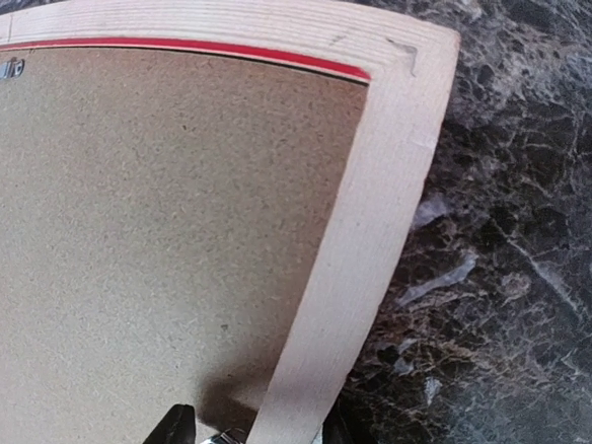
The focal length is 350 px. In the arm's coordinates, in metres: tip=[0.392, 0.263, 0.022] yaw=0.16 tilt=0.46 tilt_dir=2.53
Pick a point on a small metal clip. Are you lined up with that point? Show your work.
Small metal clip: pixel (225, 443)
Spot straight below the gripper: (259, 420)
Error right in the picture ≈ -0.010 m
Error up in the picture ≈ -0.011 m
Picture right, in the arm's axes = (cos(yaw), sin(yaw)) = (cos(0.16), sin(0.16)) = (0.987, 0.159)
Picture up, in the arm's axes = (-sin(yaw), cos(yaw)) = (-0.159, 0.987)
Move = error right × picture right + error up × picture up = -0.010 × (0.987, 0.159) + (-0.011) × (-0.159, 0.987) = (-0.008, -0.012) m
Goal = tip + move = (0.392, 0.263) + (-0.008, -0.012) = (0.384, 0.251) m
Length of the move = √((-0.008)² + (-0.012)²) = 0.014 m
Lined up (within 0.02 m)? 0.014 < 0.02, so yes
